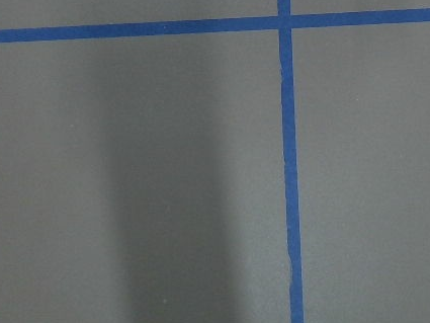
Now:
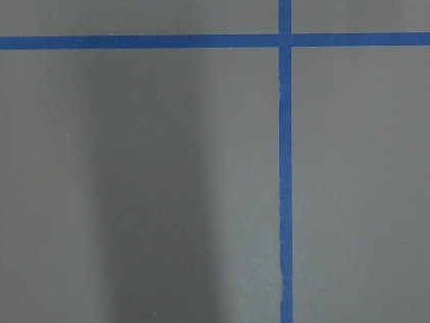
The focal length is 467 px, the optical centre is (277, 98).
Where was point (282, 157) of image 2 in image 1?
[286, 140]
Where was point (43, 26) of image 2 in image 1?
[43, 18]
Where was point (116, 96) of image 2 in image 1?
[119, 85]
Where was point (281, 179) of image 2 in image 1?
[286, 163]
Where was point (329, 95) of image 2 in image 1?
[331, 76]
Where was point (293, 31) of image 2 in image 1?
[293, 13]
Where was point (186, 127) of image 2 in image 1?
[189, 113]
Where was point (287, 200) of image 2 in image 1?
[293, 184]
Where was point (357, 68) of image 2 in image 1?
[359, 47]
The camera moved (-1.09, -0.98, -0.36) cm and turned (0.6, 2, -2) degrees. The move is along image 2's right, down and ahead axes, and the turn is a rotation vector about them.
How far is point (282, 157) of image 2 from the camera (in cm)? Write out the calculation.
Match in image 1: (286, 140)
Lens distortion: small
Corrected for the turn = (286, 140) rotated by (-0.6, -2, 2) degrees = (268, 145)
Parallax in x = 268 − 282 = -14 px
Pixels from centre = 268 − 277 = -9 px
Depth = (focal length × move right − pixels from centre × move ahead) / parallax = (467 × (-1.09) − (-9) × (-0.36)) / (-14) = (-509.03 − 3.24) / (-14) = -512.27 / (-14) = 36.6 cm
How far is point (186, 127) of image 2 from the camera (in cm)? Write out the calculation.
Match in image 1: (189, 113)
Lens distortion: small
Corrected for the turn = (189, 113) rotated by (-0.6, -2, 2) degrees = (171, 115)
Parallax in x = 171 − 186 = -15 px
Pixels from centre = 171 − 277 = -106 px
Depth = (focal length × move right − pixels from centre × move ahead) / parallax = (467 × (-1.09) − (-106) × (-0.36)) / (-15) = (-509.03 − 38.16) / (-15) = -547.19 / (-15) = 36.5 cm
